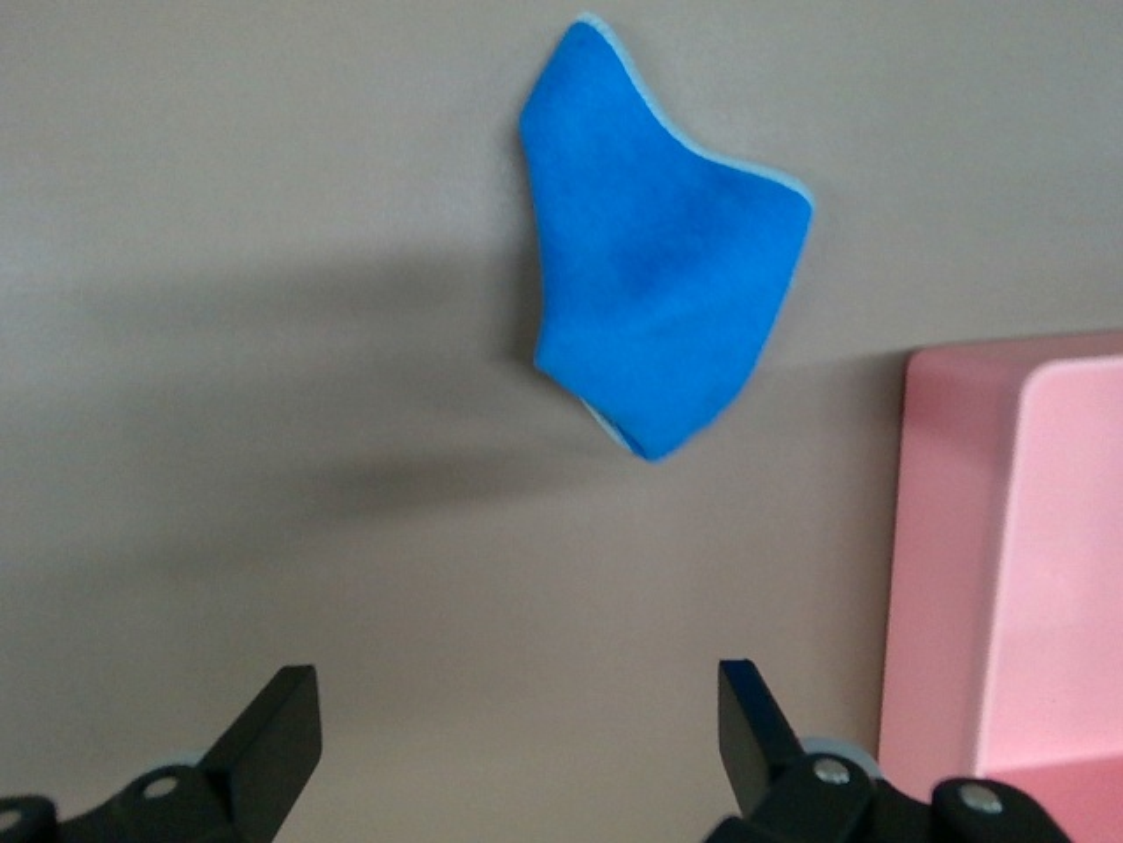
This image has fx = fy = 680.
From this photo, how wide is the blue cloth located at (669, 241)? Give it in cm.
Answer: I'd put it at 14.2 centimeters.
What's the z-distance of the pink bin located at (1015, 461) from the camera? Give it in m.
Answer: Looks like 0.297 meters.
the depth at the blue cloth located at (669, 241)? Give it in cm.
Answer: About 30.8 centimeters from the camera.
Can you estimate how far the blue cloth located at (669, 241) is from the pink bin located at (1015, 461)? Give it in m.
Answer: Close to 0.181 meters.
